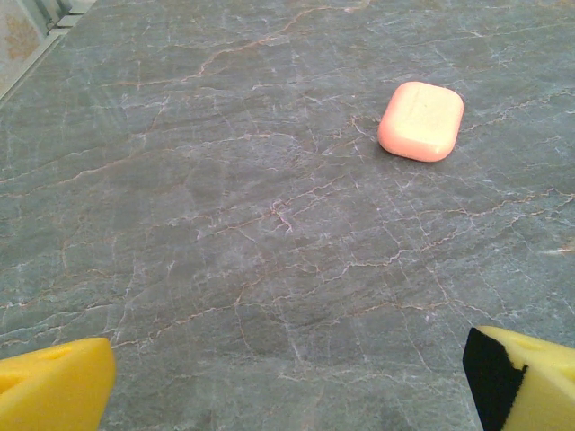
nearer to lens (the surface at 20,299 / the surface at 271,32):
The surface at 20,299
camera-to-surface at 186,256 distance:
18.2 cm
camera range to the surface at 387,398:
13.9 cm
